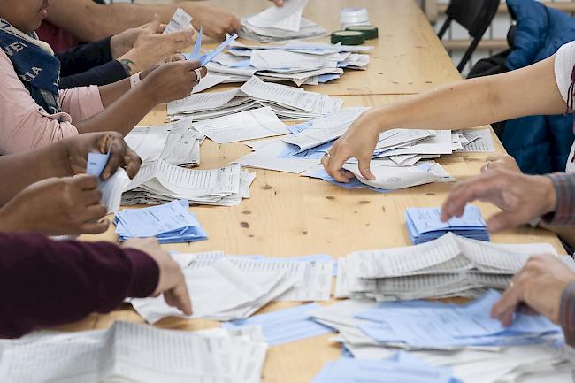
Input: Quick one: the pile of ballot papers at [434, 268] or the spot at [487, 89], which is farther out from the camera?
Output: The spot at [487, 89]
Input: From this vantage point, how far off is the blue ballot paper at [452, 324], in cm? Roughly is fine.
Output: About 167 cm
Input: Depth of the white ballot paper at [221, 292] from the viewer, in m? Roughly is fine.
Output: About 1.78 m
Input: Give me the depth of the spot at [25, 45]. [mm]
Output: About 2316 mm
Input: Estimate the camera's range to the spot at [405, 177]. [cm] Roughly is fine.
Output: About 220 cm
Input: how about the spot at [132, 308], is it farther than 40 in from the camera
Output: Yes
